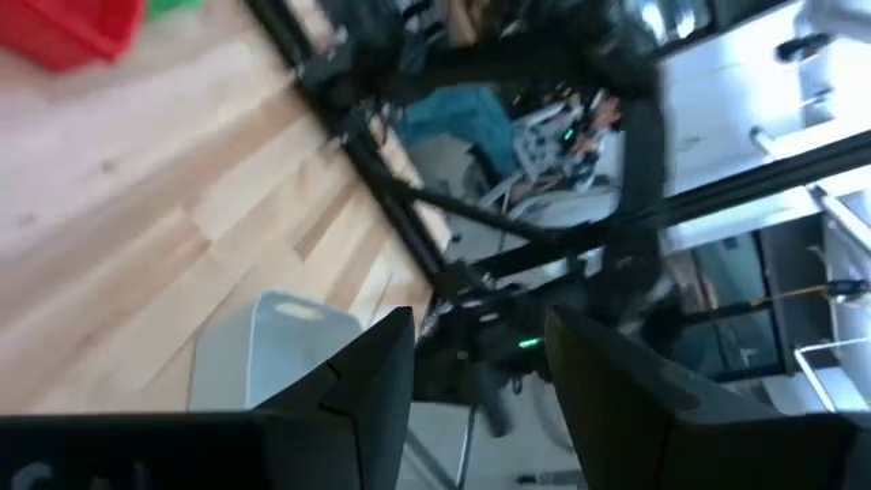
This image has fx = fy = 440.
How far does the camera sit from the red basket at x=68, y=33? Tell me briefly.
Seen from the camera, the red basket at x=68, y=33 lies at a depth of 30.8 centimeters.
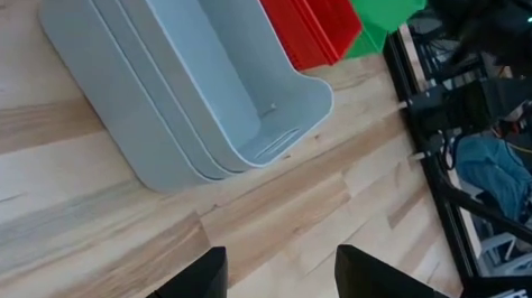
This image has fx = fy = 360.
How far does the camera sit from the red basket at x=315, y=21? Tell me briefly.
Seen from the camera, the red basket at x=315, y=21 lies at a depth of 42.1 centimeters.
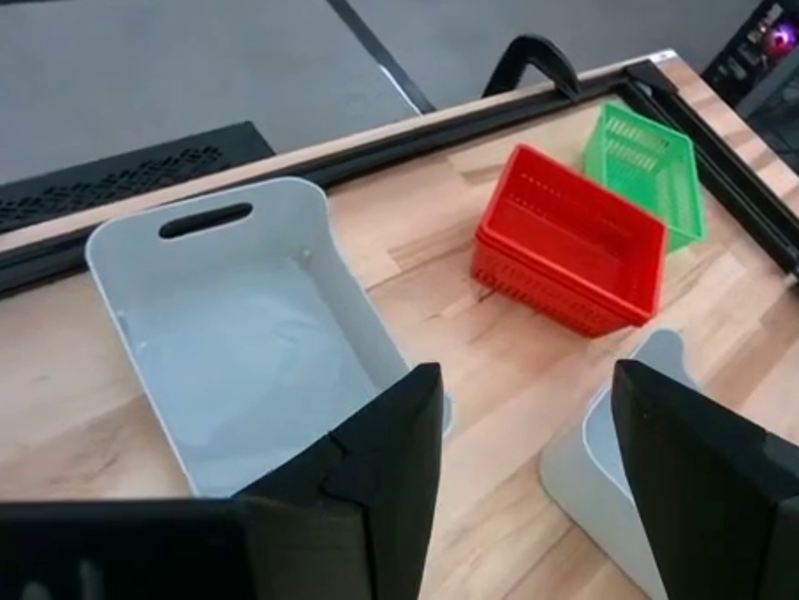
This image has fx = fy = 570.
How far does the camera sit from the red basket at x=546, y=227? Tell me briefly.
Seen from the camera, the red basket at x=546, y=227 lies at a depth of 53.8 centimeters.
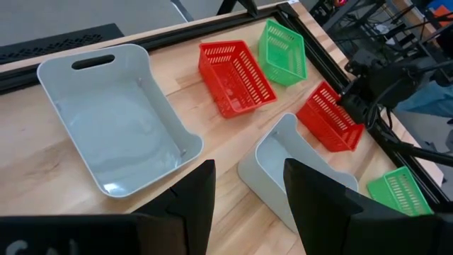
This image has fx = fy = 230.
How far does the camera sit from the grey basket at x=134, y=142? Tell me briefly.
Seen from the camera, the grey basket at x=134, y=142 lies at a depth of 35.6 centimeters.
